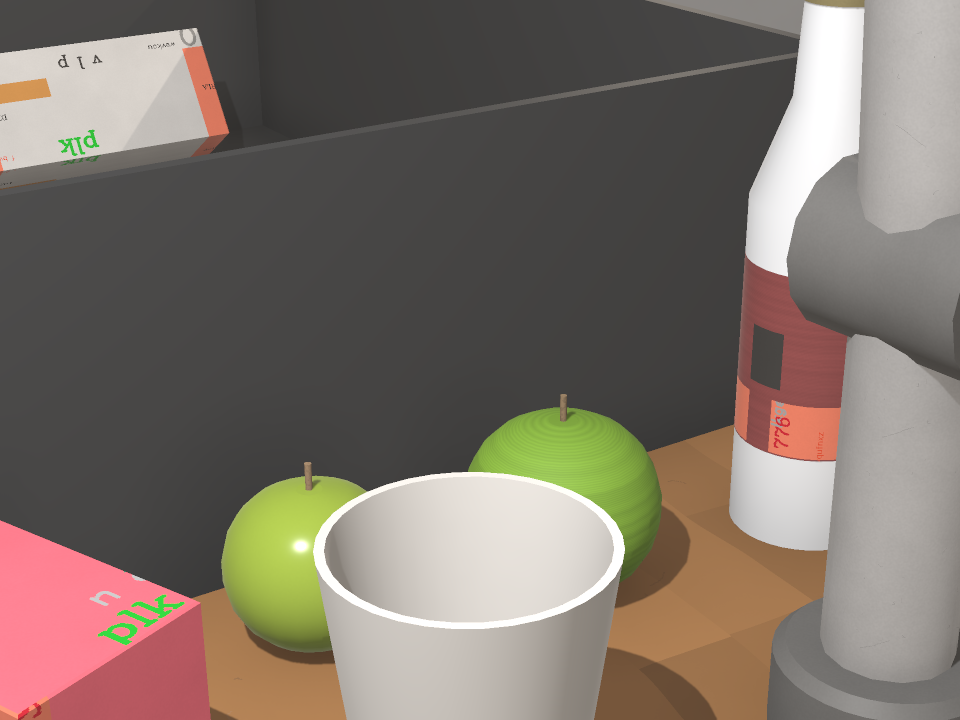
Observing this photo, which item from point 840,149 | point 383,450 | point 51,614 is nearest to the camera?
point 51,614

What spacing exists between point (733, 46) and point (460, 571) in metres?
0.369

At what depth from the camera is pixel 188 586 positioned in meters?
0.615

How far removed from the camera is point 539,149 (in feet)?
2.094

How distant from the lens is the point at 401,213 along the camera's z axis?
2.008ft

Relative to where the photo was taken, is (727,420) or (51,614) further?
(727,420)

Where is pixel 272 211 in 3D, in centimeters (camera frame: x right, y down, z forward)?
(-7.5, -5.3, 58.1)

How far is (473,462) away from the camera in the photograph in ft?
1.995

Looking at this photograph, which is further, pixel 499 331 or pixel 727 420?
pixel 727 420

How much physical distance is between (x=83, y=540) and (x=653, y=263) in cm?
26.6

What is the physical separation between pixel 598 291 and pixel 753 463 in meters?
0.098

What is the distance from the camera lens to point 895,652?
0.500 m

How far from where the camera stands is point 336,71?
3.653ft

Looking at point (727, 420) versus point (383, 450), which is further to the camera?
point (727, 420)

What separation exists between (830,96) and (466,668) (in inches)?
10.96

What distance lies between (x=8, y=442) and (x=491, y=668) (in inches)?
8.62

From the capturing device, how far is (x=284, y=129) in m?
1.203

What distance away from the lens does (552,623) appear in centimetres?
41.9

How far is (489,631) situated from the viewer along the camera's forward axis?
1.354ft

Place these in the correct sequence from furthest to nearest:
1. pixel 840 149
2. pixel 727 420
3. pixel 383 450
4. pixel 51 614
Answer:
pixel 727 420 > pixel 383 450 > pixel 840 149 > pixel 51 614

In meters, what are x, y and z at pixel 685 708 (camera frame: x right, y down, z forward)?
(0.070, 0.119, 0.551)

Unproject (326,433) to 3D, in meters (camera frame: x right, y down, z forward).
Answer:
(-0.060, 0.029, 0.627)

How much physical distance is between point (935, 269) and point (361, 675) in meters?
0.190
